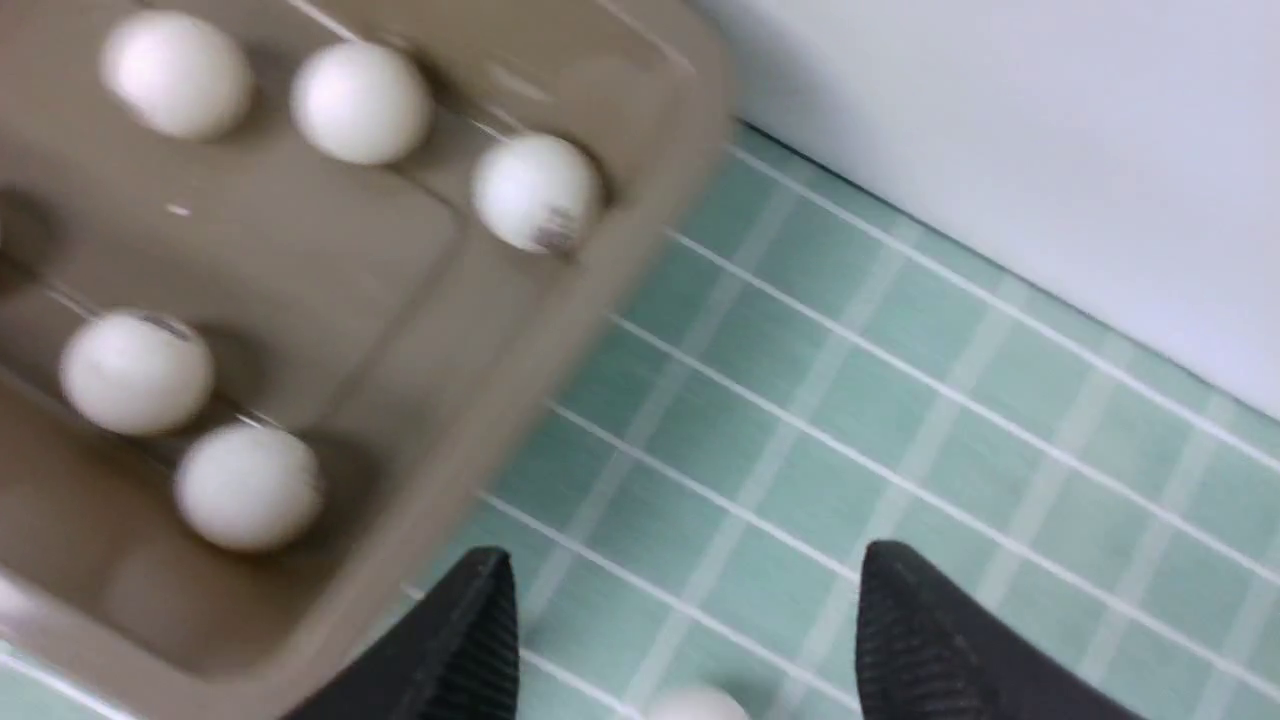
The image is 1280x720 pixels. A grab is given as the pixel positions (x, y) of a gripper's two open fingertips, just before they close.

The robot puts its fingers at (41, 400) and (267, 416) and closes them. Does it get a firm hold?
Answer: No

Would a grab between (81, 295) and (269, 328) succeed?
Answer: No

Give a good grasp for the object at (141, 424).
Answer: [[45, 367], [272, 391]]

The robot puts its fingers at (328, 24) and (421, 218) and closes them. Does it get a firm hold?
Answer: Yes

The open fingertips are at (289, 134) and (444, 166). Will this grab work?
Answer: Yes

